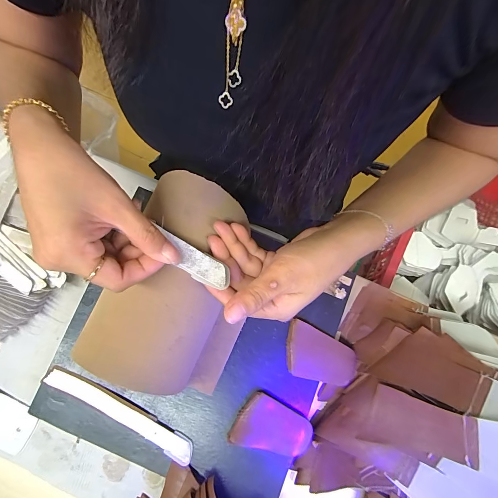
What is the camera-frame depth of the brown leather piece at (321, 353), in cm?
33.8
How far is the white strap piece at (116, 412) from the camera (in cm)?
32.5
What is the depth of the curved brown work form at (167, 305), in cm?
24.2
